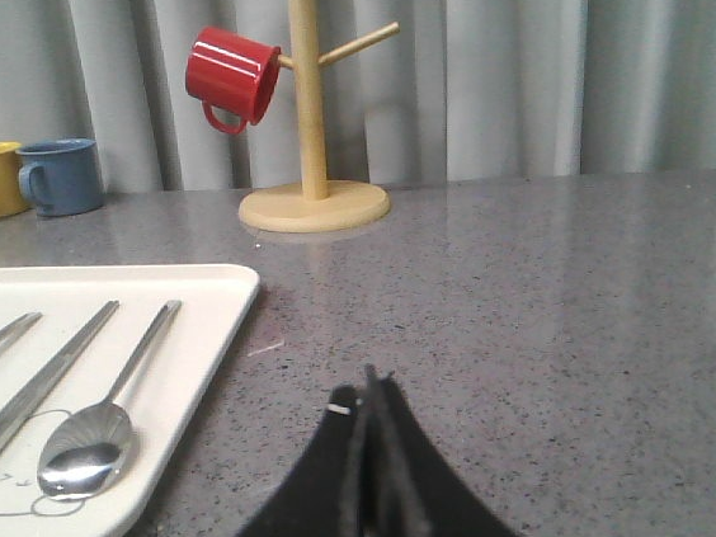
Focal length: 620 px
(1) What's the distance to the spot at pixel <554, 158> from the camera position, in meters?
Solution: 0.690 meters
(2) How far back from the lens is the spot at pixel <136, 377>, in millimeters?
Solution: 335 millimeters
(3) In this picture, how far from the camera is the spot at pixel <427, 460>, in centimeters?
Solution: 8.5 centimeters
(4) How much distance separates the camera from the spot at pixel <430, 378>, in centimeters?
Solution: 32.1 centimeters
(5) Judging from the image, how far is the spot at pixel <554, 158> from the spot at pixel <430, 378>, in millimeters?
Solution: 447 millimeters
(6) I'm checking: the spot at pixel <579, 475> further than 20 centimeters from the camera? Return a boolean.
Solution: True
